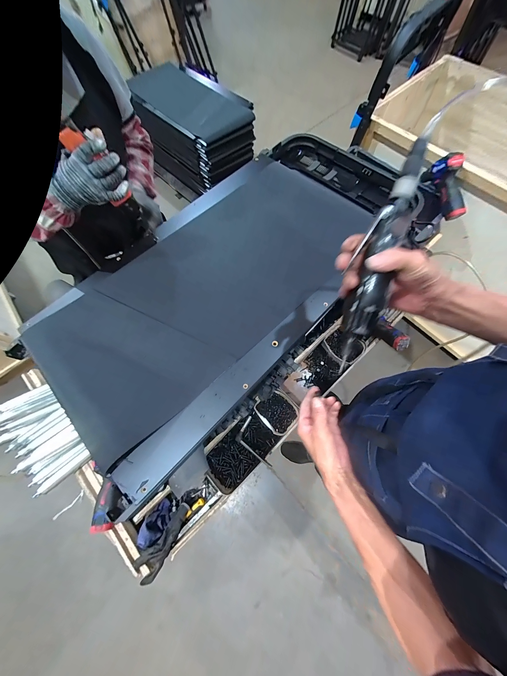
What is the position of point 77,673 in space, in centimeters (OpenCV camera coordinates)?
(-84.3, 160.8, 111.4)

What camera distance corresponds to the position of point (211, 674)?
39.66 inches

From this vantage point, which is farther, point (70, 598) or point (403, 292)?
point (70, 598)

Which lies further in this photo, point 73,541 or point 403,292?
point 73,541

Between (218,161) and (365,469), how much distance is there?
1.761 meters

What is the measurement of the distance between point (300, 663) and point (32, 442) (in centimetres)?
133.9

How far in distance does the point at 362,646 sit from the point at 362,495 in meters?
1.159

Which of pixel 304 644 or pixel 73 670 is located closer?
pixel 304 644

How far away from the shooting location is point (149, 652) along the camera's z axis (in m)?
1.018

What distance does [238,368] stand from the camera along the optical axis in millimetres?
486

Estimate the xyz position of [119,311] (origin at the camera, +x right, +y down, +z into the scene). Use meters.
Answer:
(-0.313, -0.062, 0.544)

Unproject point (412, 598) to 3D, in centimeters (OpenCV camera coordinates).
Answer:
(19.6, 32.3, 28.7)

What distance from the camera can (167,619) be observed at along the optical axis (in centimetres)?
106.7

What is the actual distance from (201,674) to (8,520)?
115.2 cm

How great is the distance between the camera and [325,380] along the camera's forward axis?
785 millimetres

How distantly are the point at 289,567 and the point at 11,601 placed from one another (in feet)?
4.354

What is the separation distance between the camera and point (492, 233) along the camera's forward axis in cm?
89.3

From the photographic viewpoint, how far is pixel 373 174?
2.306ft

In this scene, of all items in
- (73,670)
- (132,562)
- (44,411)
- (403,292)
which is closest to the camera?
(403,292)

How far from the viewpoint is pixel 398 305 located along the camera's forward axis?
0.331 meters

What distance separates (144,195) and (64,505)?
5.099 feet

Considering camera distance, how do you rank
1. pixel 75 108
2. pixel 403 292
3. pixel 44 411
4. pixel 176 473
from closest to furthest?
pixel 403 292
pixel 176 473
pixel 75 108
pixel 44 411

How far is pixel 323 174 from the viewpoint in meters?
0.779
